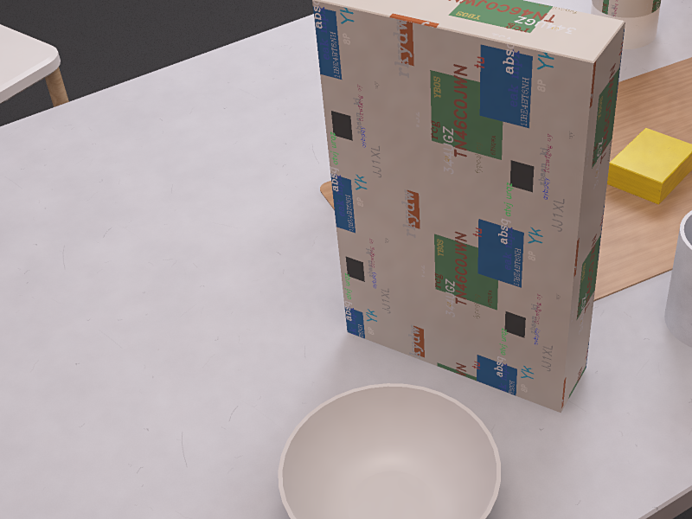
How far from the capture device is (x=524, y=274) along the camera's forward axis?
0.739 metres

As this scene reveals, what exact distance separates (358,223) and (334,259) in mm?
169

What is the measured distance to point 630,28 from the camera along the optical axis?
117.7 cm

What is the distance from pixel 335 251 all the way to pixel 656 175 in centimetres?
30.5

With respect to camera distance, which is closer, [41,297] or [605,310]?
[605,310]

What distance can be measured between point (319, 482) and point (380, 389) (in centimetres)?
8.0

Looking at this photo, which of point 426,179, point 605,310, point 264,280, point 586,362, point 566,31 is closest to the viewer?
point 566,31

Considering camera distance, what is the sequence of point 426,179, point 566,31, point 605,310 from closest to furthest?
1. point 566,31
2. point 426,179
3. point 605,310

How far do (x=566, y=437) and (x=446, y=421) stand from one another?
0.316 ft

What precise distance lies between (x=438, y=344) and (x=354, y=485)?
0.137 meters

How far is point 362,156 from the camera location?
0.752 m

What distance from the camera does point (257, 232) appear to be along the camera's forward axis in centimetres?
100.1

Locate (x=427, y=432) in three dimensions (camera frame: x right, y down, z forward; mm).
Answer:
(60, 127, 779)

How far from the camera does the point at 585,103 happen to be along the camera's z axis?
0.625 metres

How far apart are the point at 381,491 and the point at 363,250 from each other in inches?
7.20

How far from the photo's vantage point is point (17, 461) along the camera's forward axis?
0.815 m

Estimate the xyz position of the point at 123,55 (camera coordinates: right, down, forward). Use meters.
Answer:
(-0.570, -0.521, 2.697)

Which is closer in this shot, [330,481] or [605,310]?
[330,481]

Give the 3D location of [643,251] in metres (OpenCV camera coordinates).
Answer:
(0.265, -0.007, 0.938)

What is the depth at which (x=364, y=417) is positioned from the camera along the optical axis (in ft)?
2.572

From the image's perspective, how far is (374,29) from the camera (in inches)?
26.57

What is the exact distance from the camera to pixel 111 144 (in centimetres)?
113.0
